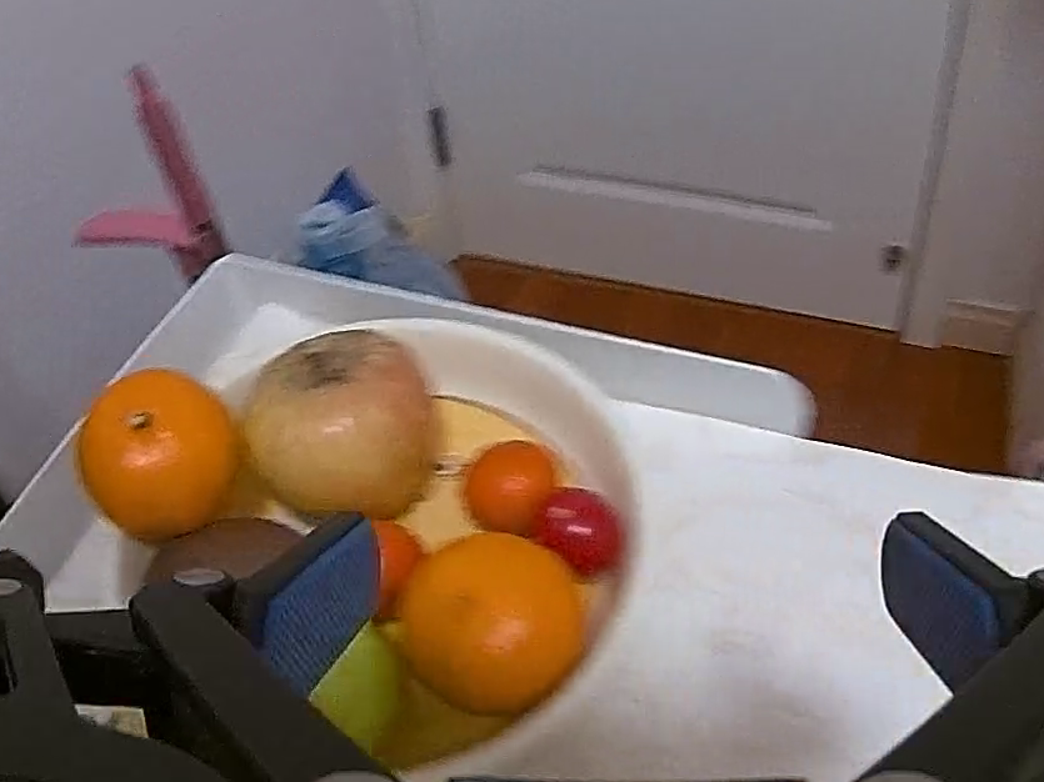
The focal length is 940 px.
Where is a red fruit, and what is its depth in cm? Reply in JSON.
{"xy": [580, 527], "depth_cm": 29.6}
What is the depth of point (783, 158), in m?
1.294
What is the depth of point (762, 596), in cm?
31.6
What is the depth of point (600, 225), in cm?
148.6
